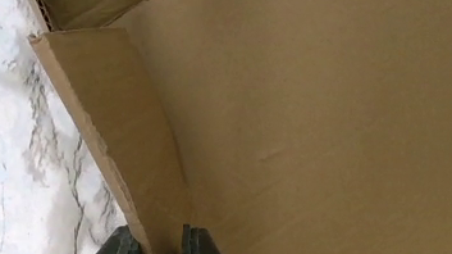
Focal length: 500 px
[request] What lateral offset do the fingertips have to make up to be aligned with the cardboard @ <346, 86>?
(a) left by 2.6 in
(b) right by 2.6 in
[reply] (b) right by 2.6 in
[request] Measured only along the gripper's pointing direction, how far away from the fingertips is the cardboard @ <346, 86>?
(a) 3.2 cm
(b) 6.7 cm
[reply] (b) 6.7 cm
